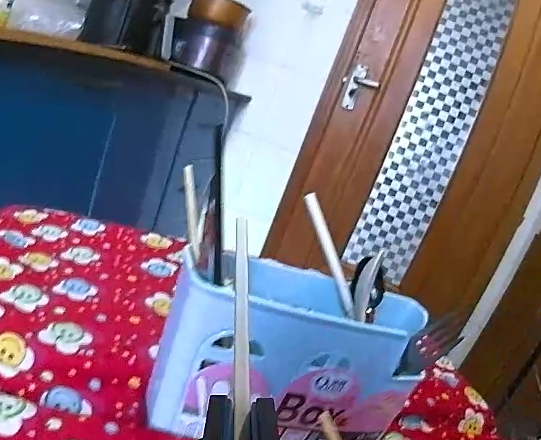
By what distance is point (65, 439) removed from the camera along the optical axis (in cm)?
20.8

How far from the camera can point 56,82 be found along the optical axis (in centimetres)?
73.2

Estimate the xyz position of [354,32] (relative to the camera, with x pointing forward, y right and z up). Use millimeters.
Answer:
(1511, 316, 713)

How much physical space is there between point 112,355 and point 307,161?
1.399 metres

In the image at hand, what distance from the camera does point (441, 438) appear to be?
36.4 centimetres

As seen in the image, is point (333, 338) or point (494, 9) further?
point (494, 9)

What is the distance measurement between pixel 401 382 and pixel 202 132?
1293 mm

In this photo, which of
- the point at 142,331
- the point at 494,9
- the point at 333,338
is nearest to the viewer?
the point at 333,338

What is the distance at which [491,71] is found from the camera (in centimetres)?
141.6

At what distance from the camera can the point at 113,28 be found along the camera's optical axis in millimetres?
1125

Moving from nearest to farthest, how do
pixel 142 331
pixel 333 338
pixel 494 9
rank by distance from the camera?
pixel 333 338
pixel 142 331
pixel 494 9

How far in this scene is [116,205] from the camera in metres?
1.145

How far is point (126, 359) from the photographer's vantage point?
302 mm

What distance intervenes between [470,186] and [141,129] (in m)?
1.151

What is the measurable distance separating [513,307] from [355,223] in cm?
66.1

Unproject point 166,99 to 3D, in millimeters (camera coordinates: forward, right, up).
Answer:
(1156, -280, 340)

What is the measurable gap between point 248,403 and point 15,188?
0.797 meters

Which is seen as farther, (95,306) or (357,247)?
(357,247)

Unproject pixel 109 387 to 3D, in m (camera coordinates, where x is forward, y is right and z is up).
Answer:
(0.285, -0.118, -0.119)

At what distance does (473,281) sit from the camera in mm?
1547

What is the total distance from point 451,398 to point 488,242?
4.146 feet

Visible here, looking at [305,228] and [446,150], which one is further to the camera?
[305,228]

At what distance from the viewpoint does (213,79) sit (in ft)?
4.562
